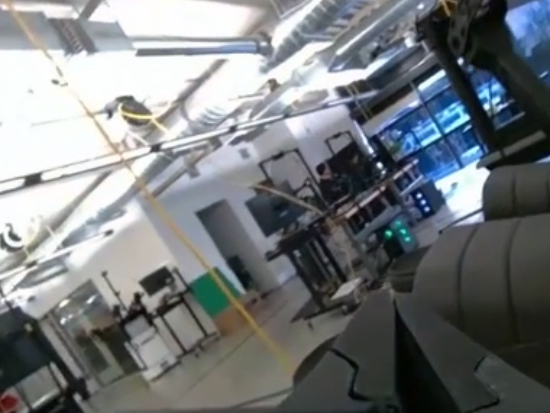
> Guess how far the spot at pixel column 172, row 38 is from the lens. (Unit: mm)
Approximately 3907 mm.
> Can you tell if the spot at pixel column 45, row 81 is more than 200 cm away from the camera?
Yep.
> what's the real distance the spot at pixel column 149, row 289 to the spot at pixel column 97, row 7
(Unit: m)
Approximately 2.702 m.
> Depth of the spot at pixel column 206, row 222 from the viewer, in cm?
Approximately 511.4 cm.
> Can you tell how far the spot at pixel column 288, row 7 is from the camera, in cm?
Approximately 445.8 cm.
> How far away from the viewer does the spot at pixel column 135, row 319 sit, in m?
Approximately 4.892 m.
